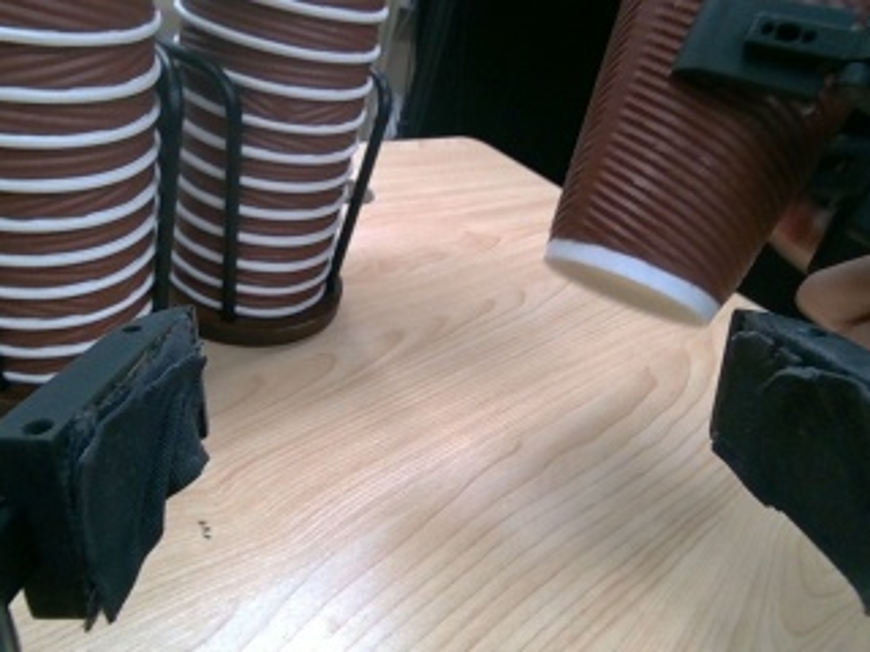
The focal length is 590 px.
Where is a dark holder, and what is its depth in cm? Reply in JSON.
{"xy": [229, 330], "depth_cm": 29.1}
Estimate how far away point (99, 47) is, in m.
0.174
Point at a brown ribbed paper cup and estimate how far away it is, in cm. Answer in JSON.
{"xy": [694, 158], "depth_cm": 16.9}
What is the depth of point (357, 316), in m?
0.342
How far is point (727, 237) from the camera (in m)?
0.174
